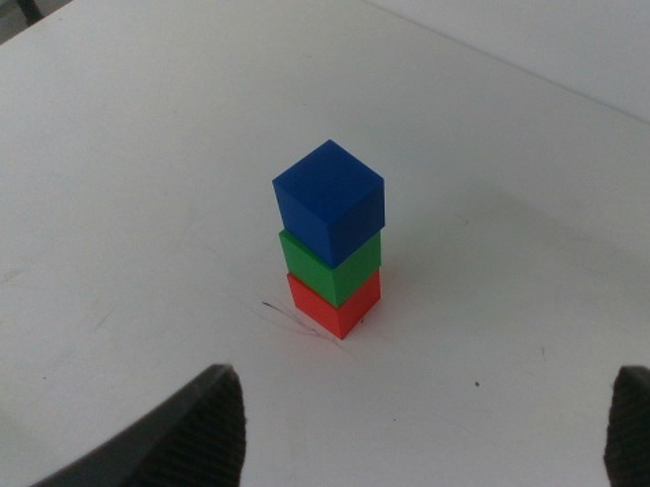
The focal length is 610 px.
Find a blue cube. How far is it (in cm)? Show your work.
Pixel: (329, 188)
Edge pixels: (298, 161), (365, 241)
Apparent span = √((365 − 298)² + (241 − 161)²) = 104 px
Real span ≈ 6.8 cm
Depth = focal length × real span ÷ apparent span = 610 × 6.8 ÷ 104 = 39.9 cm
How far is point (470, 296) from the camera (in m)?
0.514
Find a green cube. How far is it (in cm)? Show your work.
Pixel: (335, 283)
Edge pixels: (289, 267), (376, 270)
Apparent span = √((376 − 289)² + (270 − 267)²) = 87 px
Real span ≈ 6.3 cm
Depth = focal length × real span ÷ apparent span = 610 × 6.3 ÷ 87 = 44.2 cm
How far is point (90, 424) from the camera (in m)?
0.451
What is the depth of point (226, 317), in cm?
49.8
